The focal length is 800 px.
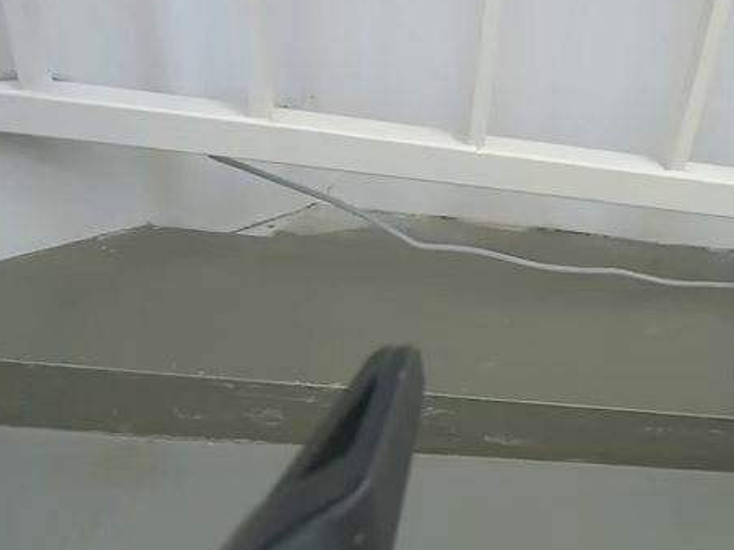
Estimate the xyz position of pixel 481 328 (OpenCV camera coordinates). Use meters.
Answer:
(0.117, 0.054, 0.808)

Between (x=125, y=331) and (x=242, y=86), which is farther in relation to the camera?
(x=242, y=86)

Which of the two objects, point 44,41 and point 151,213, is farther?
point 151,213

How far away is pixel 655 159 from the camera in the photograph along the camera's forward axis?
0.735 m

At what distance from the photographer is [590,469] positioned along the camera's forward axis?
736 millimetres

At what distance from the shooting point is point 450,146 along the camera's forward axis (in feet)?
2.403

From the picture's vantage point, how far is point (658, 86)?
0.920 metres

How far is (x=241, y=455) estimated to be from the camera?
2.487ft

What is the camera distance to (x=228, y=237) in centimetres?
94.4

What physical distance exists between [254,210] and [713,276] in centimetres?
54.9

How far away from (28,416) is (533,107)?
0.622 metres

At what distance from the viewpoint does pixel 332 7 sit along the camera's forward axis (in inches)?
36.48

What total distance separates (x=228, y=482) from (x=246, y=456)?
3.3cm

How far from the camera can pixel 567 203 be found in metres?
0.987

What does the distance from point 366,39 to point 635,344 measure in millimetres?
459

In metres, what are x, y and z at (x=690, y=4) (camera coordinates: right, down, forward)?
(0.365, -0.313, 0.870)

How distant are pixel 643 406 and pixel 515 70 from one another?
435mm

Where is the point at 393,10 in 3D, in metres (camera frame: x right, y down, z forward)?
(0.034, -0.295, 0.922)

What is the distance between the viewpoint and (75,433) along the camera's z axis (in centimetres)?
78.0

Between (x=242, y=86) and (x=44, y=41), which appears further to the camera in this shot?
(x=242, y=86)

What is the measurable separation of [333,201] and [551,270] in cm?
26.0
